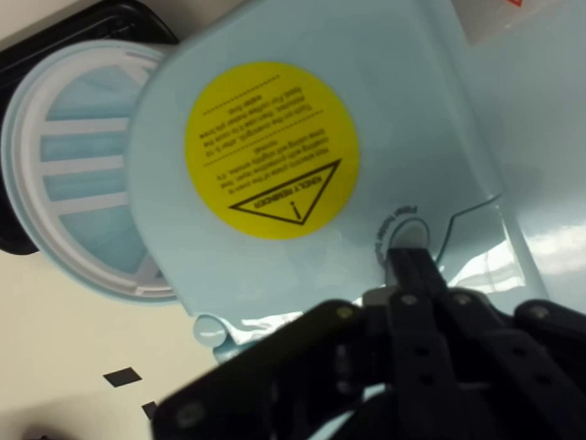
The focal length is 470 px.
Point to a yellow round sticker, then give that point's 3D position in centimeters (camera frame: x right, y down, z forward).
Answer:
(272, 149), at (-0.7, -2.6, 17.0)

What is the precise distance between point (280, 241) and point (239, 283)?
0.027 m

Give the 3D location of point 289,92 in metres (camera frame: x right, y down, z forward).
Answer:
(-0.001, -0.044, 0.162)

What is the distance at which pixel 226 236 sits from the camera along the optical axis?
0.612 feet

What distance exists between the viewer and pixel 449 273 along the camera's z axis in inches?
6.80

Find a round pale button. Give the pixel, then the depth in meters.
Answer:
(410, 232), 0.169 meters

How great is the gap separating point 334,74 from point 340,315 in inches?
3.27

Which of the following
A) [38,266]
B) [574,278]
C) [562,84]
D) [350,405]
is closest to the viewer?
[350,405]

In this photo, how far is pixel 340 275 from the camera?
18.2 cm

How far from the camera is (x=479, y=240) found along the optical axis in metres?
0.166

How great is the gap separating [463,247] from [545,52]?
0.232 feet

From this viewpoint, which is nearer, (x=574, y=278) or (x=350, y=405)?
(x=350, y=405)

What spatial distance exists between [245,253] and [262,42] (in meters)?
0.079

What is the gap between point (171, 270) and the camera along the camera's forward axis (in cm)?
19.8

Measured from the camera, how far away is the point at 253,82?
0.163m

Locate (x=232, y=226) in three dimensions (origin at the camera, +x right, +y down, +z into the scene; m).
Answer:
(-0.024, 0.002, 0.184)

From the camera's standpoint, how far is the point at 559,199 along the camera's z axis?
0.160 m

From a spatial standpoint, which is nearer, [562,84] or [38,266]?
[562,84]

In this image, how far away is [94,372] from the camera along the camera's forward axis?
51.2 centimetres
